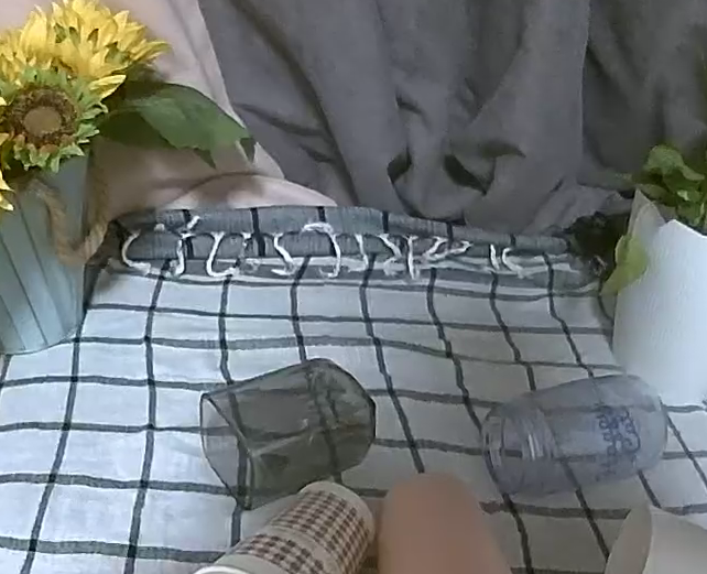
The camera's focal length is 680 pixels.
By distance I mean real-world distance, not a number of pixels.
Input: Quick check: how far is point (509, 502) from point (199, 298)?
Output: approximately 12.5 inches
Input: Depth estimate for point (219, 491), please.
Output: approximately 15.5 inches
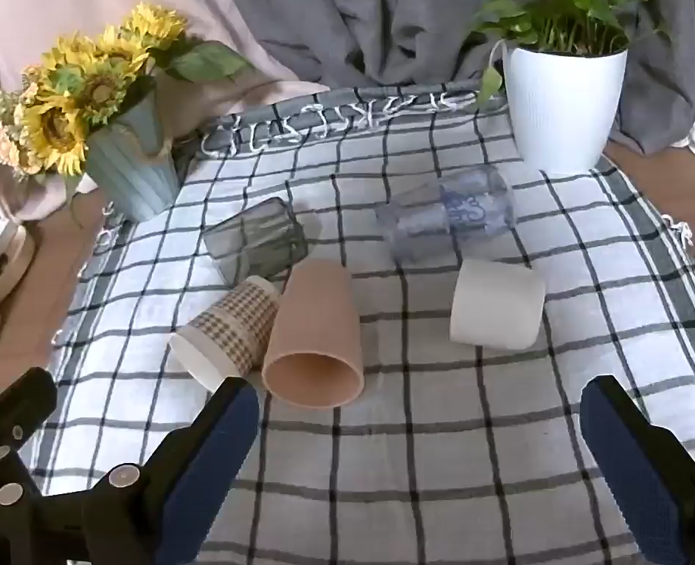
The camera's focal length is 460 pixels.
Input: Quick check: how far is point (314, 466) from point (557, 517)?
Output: approximately 6.9 inches
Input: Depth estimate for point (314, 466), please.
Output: approximately 12.6 inches
